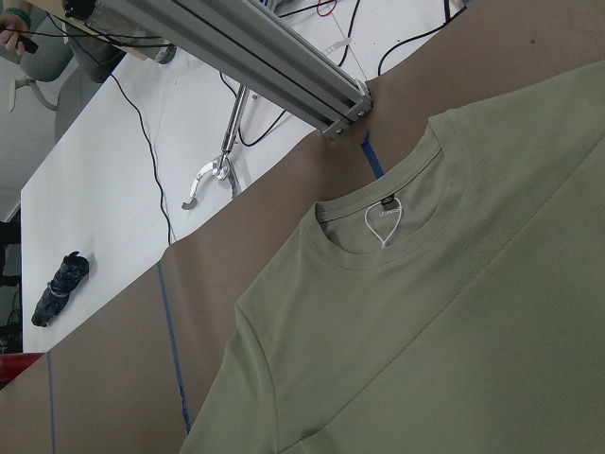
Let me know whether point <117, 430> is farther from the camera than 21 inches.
Yes.
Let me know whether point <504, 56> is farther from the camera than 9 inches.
Yes.
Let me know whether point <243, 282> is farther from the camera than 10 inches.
Yes.
